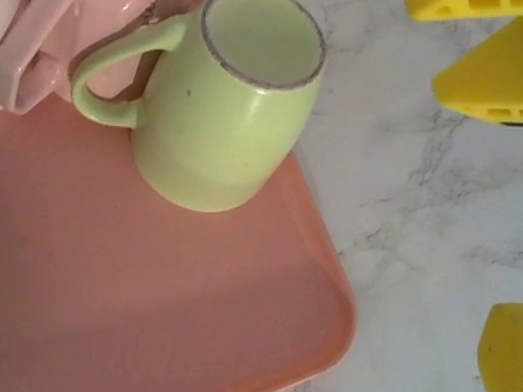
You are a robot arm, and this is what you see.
### Counting pixel columns from the left edge, does the tray near x=132, y=314 come before the middle column?
Yes.

### Which side of the tray near x=132, y=314 do I nudge, left or right, so it ends up closer to the middle of the image?
Left.

